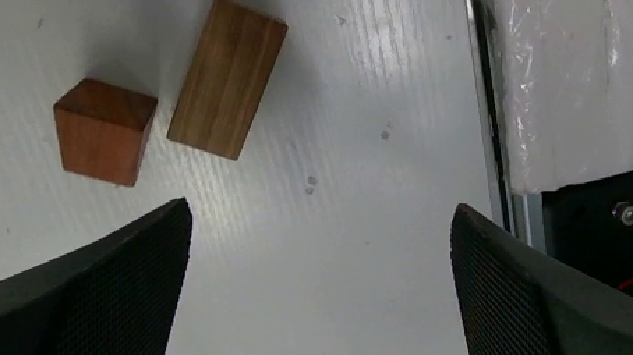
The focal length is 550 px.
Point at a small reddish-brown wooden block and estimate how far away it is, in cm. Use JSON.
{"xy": [105, 121], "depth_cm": 20.0}
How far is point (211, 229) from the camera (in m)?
0.249
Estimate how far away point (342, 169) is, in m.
0.249
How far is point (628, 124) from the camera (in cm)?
25.9
